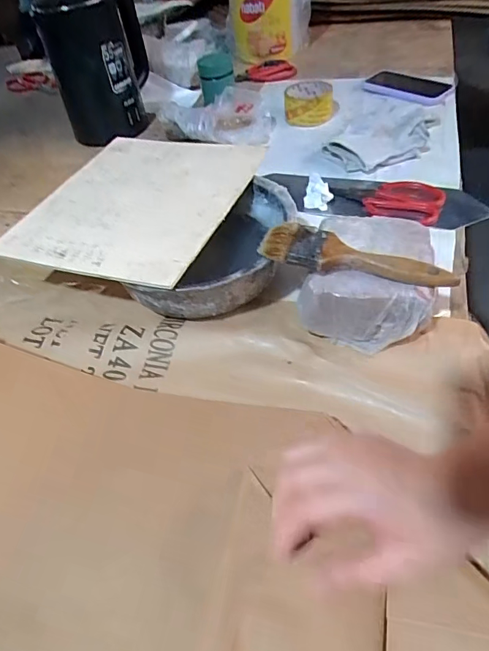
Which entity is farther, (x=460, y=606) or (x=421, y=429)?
(x=421, y=429)

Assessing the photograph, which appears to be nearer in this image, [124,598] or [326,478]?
[326,478]

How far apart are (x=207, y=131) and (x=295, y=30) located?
566 mm

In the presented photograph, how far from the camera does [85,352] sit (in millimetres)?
477

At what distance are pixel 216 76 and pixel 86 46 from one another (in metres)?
0.24

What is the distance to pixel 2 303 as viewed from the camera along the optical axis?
1.806ft

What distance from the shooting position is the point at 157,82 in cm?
102.8

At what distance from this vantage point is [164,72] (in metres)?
1.02

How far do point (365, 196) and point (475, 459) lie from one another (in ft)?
1.50

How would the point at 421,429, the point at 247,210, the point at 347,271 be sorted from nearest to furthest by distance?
the point at 421,429, the point at 347,271, the point at 247,210

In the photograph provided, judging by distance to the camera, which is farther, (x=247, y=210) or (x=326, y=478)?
(x=247, y=210)

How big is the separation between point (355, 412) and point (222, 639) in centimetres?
20.9

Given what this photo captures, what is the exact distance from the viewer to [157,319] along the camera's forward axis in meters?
0.49

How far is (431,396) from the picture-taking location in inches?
15.77

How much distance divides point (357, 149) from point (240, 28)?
696 mm

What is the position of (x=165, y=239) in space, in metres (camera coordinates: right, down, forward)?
(-0.084, -0.090, 0.470)

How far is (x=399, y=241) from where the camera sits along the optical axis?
1.550 feet

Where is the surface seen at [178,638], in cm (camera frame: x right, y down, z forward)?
(-3.9, 18.6, 26.0)

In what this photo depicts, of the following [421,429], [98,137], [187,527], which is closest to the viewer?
[187,527]

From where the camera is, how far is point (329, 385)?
42.0 centimetres

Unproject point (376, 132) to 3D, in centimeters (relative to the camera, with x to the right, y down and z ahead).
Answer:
(20.8, -30.5, 72.6)

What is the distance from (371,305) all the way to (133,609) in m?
0.30

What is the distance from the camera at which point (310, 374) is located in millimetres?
430
